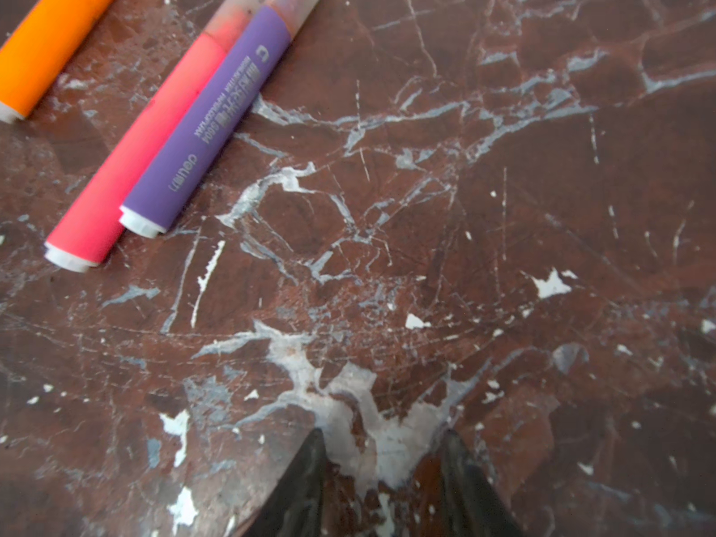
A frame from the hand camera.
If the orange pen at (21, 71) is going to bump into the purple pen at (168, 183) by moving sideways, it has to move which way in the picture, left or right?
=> right
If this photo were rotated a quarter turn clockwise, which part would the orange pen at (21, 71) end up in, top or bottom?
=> top
